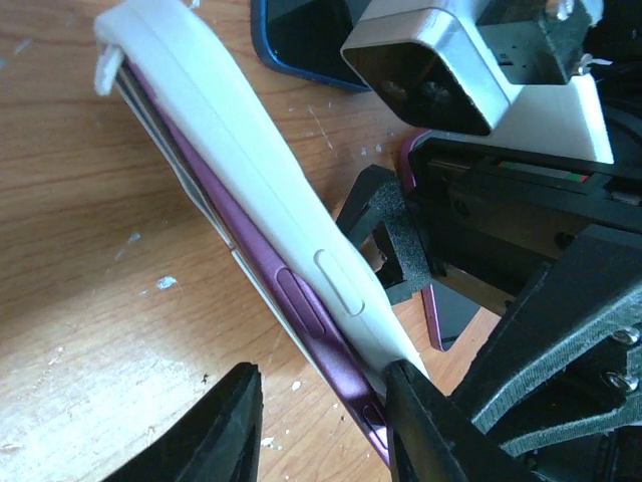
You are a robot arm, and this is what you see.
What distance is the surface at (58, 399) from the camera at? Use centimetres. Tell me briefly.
Looking through the camera, the surface at (58, 399) is about 11.0 centimetres away.
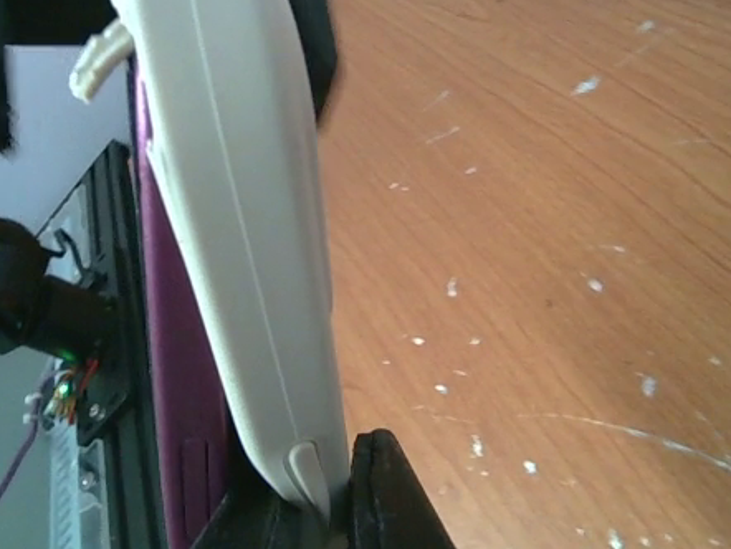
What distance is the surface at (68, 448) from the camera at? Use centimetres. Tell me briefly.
Looking through the camera, the surface at (68, 448) is about 51.6 centimetres away.
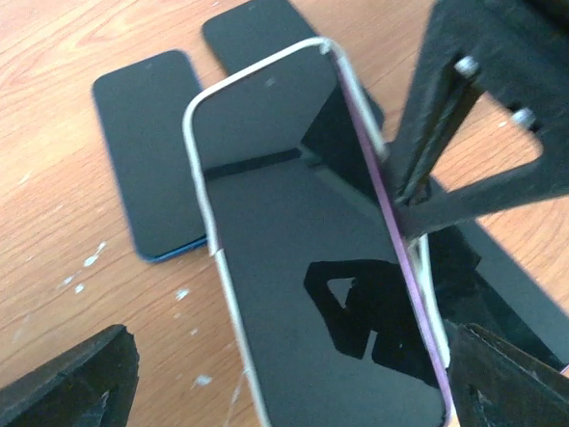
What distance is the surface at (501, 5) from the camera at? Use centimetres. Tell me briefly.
Looking through the camera, the surface at (501, 5) is about 8.8 centimetres away.
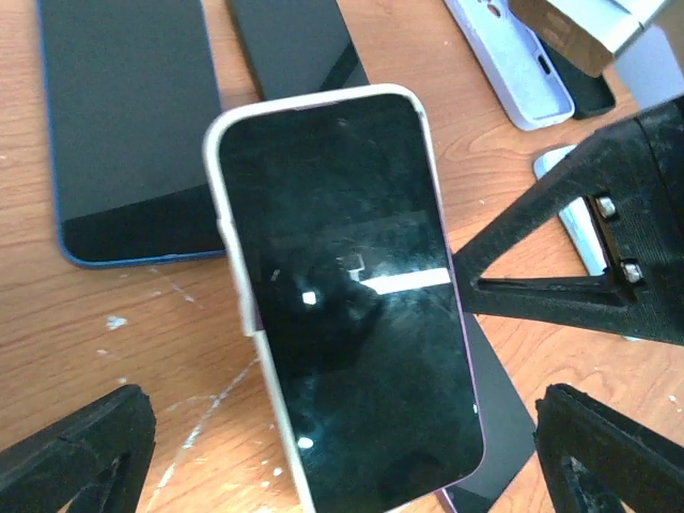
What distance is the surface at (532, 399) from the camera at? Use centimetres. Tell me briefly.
Looking through the camera, the surface at (532, 399) is about 24.3 centimetres away.
